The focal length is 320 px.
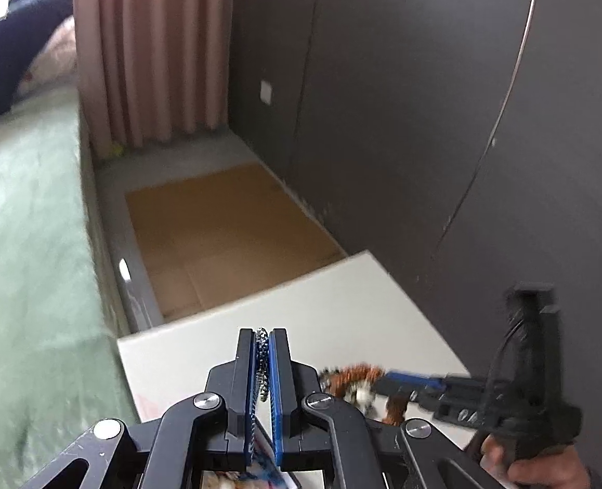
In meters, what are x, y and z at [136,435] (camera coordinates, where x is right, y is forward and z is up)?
(-0.041, 0.063, -0.049)

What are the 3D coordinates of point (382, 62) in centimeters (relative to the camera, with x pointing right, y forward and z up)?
(25.1, 80.5, 52.6)

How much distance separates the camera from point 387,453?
65 mm

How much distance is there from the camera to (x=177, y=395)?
344 millimetres

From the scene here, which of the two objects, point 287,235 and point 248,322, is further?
point 287,235

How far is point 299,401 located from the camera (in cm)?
8.1

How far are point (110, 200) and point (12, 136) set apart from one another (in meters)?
0.553

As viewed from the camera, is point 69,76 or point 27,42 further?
point 69,76

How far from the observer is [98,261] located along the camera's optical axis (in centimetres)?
54.2

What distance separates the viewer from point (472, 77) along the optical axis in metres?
0.601

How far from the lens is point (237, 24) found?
1357 mm

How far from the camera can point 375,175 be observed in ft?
3.232

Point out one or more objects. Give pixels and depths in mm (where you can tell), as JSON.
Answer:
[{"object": "thin silver chain necklace", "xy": [260, 383]}, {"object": "dark panelled wall", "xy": [439, 101], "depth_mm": 705}, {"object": "white table", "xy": [310, 309], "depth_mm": 477}]

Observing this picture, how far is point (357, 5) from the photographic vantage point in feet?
2.558

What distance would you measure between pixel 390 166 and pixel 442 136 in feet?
0.691

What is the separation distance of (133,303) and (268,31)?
1235mm

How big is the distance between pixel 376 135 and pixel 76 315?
0.905 m

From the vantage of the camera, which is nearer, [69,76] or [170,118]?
[69,76]
